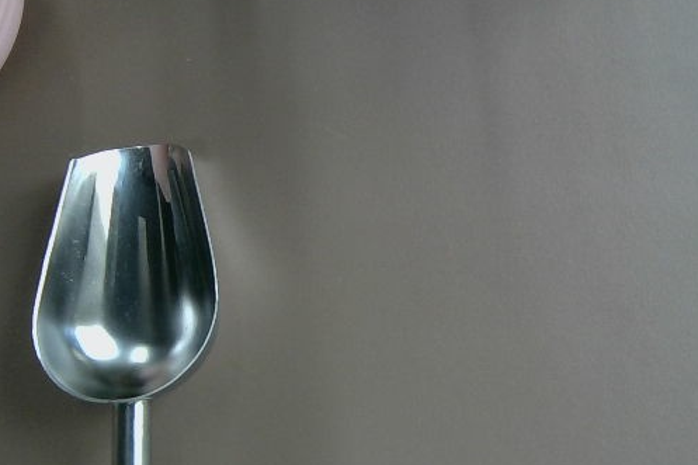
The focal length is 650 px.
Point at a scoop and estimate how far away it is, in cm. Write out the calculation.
Pixel: (128, 273)
Edge pixels: (32, 336), (189, 369)
Apparent size = sqrt((189 - 32)**2 + (369 - 336)**2) = 160 px
Actual size ~ 8.3 cm
Depth = focal length * actual size / apparent size = 650 * 8.3 / 160 = 33.7 cm
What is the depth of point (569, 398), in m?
0.368
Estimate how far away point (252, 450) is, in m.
0.370
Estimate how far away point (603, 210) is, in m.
0.378
